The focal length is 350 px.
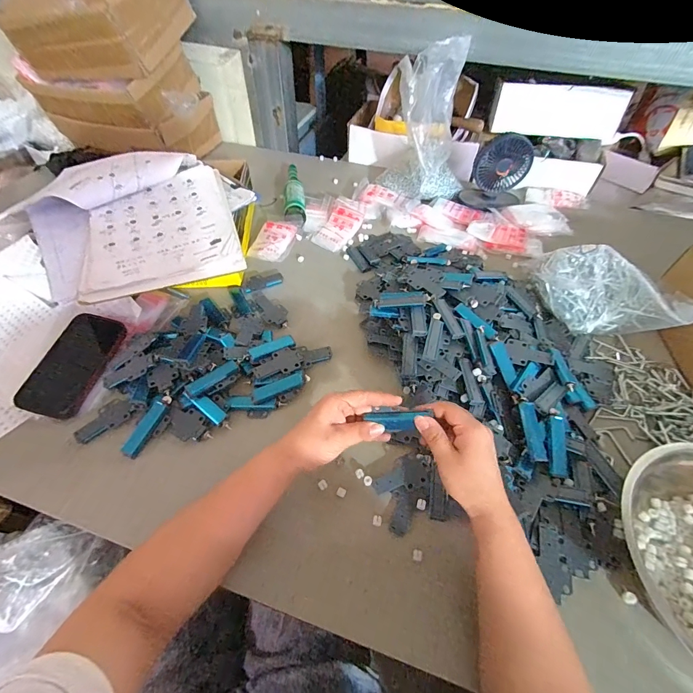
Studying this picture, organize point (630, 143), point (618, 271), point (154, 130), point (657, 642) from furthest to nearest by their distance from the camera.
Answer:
point (630, 143)
point (154, 130)
point (618, 271)
point (657, 642)

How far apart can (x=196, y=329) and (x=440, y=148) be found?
69.6 centimetres

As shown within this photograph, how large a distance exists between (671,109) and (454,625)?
1.299m

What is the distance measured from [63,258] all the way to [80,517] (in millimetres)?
375

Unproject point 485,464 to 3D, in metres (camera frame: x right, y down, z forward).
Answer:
(0.140, 0.119, 0.347)

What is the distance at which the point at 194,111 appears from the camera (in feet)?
3.035

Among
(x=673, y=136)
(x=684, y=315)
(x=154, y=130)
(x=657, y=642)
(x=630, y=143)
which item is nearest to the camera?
(x=657, y=642)

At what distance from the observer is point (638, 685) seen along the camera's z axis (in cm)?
32.6

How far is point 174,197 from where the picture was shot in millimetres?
631

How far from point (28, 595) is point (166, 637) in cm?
50.7

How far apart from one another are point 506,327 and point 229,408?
456mm

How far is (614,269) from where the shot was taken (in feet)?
1.970

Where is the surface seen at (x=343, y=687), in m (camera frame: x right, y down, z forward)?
(-0.004, 0.413, 0.419)

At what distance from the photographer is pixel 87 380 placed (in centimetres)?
51.7

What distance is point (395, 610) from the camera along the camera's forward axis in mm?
367

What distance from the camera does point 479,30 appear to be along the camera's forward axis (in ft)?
2.363

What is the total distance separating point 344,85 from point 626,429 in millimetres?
1624

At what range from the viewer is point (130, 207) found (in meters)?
0.607

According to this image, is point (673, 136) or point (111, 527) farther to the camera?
point (673, 136)

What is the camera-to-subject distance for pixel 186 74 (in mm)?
878

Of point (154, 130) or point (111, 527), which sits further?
point (154, 130)

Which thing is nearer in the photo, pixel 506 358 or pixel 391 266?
pixel 506 358

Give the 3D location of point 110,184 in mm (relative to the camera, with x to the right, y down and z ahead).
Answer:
(-413, -284, 607)
